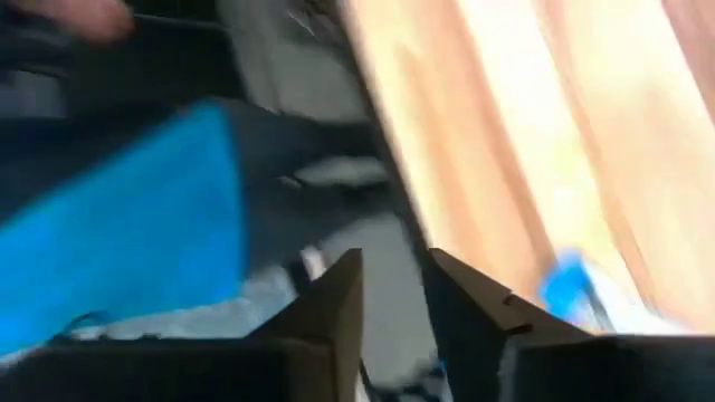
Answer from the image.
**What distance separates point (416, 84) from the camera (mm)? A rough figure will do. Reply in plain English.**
Relative to the camera, point (416, 84) sits at a depth of 267 mm.

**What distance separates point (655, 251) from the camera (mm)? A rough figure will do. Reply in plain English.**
Relative to the camera, point (655, 251) sits at a depth of 181 mm.

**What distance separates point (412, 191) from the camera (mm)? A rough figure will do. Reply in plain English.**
Relative to the camera, point (412, 191) sits at a depth of 293 mm.

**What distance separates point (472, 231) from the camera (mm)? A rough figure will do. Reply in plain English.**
Relative to the camera, point (472, 231) sits at a depth of 260 mm.

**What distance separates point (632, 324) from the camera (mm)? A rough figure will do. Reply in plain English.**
Relative to the camera, point (632, 324) sits at a depth of 195 mm.

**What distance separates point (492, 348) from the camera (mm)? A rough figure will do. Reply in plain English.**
Relative to the camera, point (492, 348) sits at a depth of 62 mm.

